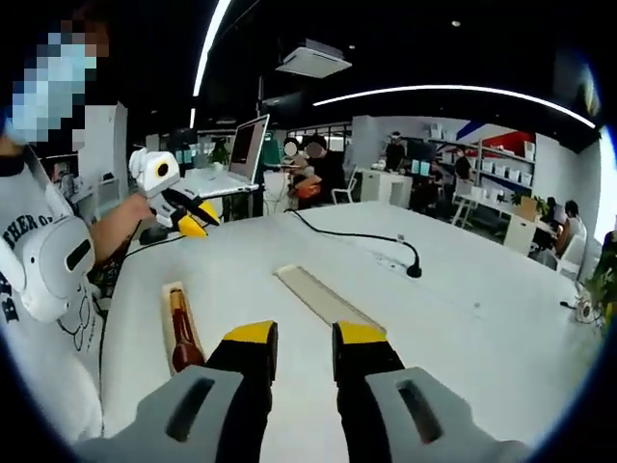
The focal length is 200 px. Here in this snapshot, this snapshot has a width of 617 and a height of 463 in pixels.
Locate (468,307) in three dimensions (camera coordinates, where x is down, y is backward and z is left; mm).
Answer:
(151, -282, -320)

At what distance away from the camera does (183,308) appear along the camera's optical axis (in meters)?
0.259

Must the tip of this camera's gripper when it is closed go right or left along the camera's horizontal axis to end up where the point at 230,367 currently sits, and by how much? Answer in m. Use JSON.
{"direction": "left", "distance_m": 0.038}

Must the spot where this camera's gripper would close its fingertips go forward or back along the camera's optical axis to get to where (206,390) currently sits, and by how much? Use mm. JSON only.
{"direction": "back", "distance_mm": 83}

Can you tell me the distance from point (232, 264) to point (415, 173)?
3967 millimetres

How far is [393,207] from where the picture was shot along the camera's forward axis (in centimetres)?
100.7

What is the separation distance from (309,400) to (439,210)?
14.910ft

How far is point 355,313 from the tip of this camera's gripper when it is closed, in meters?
0.198

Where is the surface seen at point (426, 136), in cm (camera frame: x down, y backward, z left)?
(-233.3, -398.2, -300.3)

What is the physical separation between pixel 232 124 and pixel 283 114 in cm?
426.0

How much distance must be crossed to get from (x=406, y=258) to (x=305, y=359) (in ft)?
1.235

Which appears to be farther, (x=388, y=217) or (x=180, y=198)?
(x=388, y=217)

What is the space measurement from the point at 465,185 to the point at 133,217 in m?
4.822

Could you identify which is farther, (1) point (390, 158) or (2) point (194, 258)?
(1) point (390, 158)

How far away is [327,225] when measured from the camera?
0.692m

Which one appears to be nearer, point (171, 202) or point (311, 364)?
point (311, 364)

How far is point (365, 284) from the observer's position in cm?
37.7

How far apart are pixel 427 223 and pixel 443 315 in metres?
0.618

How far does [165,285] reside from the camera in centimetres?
32.0

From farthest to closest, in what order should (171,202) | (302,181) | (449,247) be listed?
1. (302,181)
2. (449,247)
3. (171,202)

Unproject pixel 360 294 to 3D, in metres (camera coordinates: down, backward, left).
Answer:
(0.116, -0.344, -0.098)

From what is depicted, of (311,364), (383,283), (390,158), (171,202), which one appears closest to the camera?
(311,364)

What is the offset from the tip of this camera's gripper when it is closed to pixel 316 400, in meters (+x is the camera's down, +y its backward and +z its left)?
(0.127, -0.033, -0.001)

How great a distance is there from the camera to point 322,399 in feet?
0.530

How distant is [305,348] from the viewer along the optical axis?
0.233 meters

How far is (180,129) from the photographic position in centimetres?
310.9

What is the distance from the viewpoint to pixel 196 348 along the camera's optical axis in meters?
0.190
